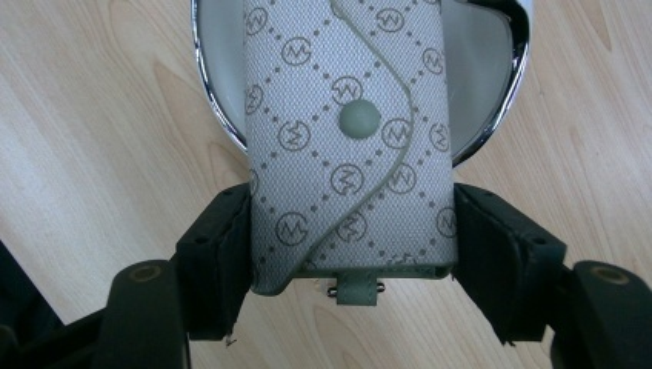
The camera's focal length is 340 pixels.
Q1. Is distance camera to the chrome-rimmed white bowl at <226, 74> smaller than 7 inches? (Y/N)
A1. Y

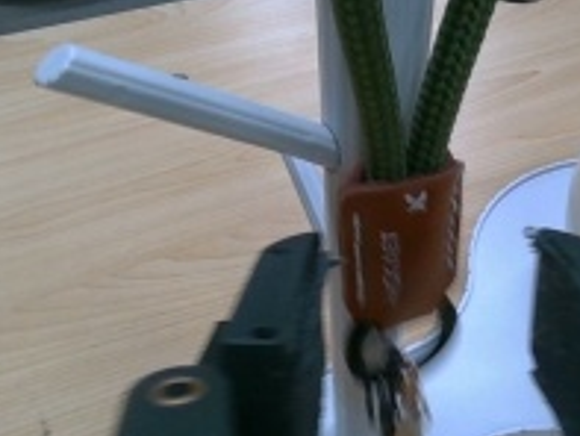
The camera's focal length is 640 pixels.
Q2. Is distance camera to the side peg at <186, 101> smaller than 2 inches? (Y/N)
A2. N

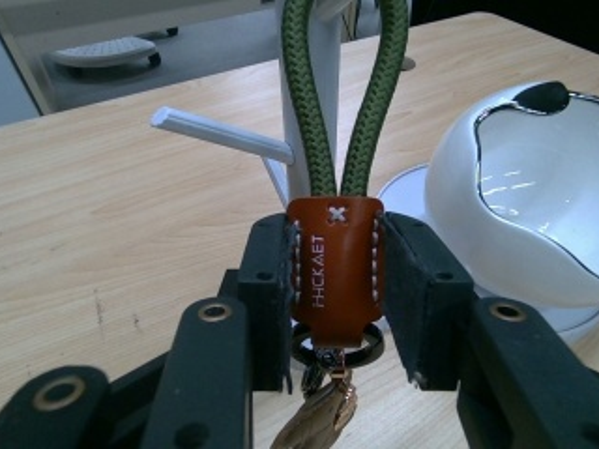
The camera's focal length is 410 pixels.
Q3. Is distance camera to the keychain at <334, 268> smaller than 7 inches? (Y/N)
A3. Y

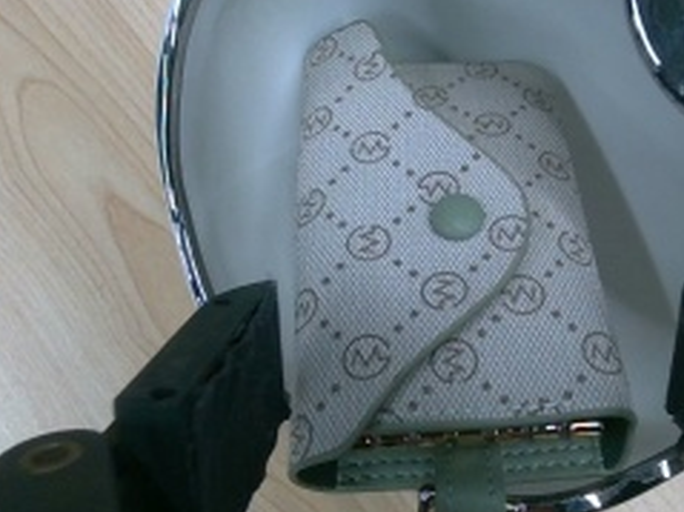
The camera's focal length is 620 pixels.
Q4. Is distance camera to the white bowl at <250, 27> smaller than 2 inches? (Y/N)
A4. N

